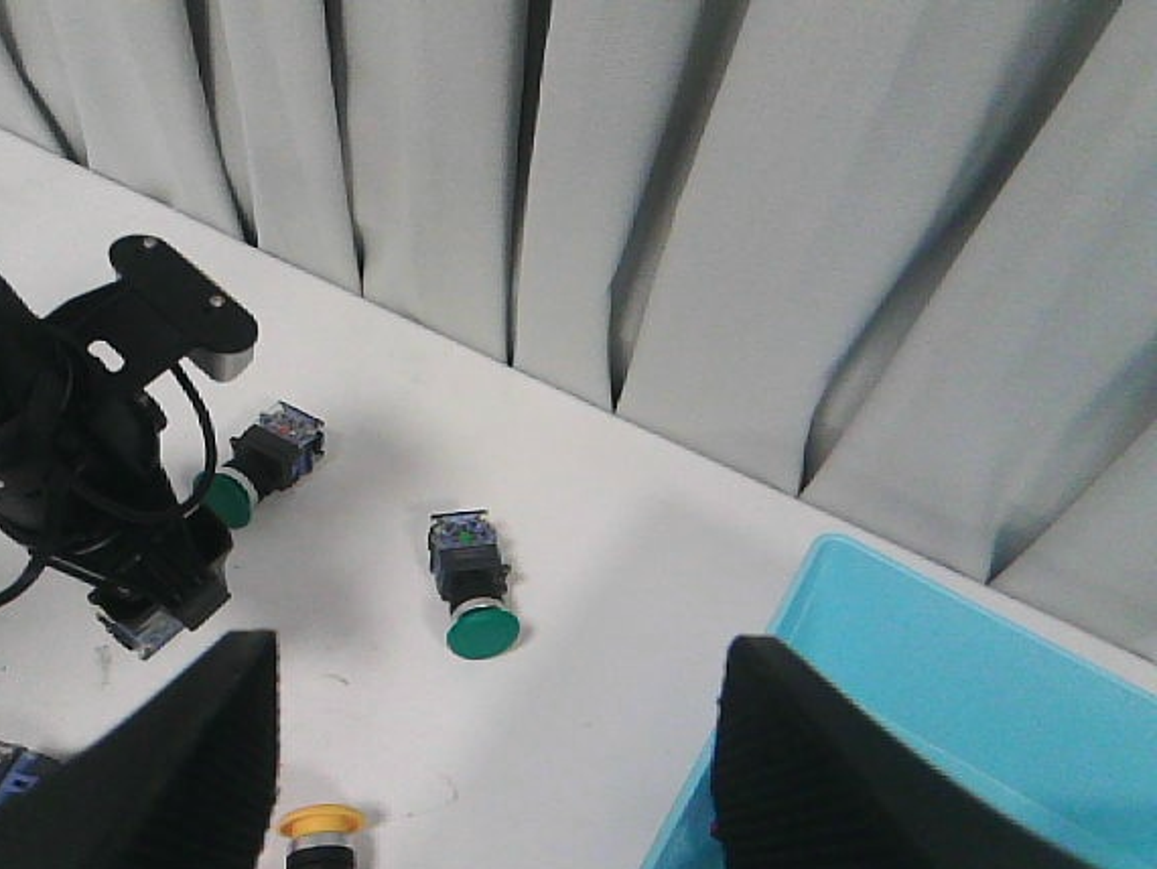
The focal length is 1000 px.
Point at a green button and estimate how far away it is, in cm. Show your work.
Location: (488, 630)
Endpoints: (447, 633), (518, 633)
Size in the image = 518 - 447 = 71 px
True size: about 3.7 cm
Distance = focal length * true size / size in the image = 1000 * 3.7 / 71 = 52.1 cm
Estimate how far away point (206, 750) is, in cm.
8.9
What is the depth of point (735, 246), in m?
0.495
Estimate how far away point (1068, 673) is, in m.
0.441
